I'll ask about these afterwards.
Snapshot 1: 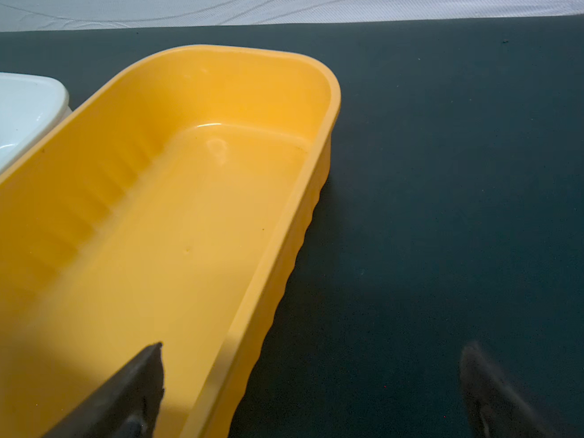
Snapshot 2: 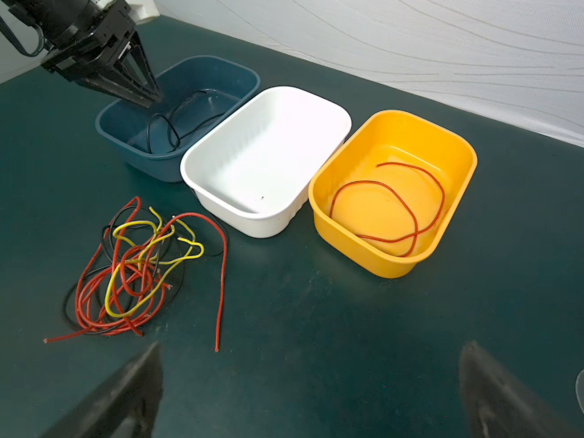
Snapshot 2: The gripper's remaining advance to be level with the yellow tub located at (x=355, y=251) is 22.1 cm.
